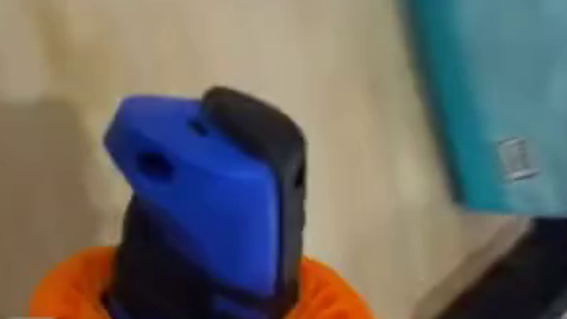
Prompt: For this photo, is the spot at (6,288) or the screwdriver at (204,233) closer to the camera?
Response: screwdriver at (204,233)

Prompt: I want to know how far the spot at (6,288) is from the screwdriver at (204,233). Report lengths in inches. Number only.
Response: 5.2

Prompt: checking depth order, the spot at (298,73) or the spot at (165,269) nearer the camera?
Response: spot at (165,269)

Prompt: I'm checking: the spot at (208,75) further than 20 inches from the camera?
Response: Nope

Prompt: Which object lies further away from the lens, the spot at (98,134) or the spot at (521,210)?
Response: spot at (521,210)

Prompt: In this picture, how far from the camera is the spot at (155,194), in inches? Number only.
Response: 6.1

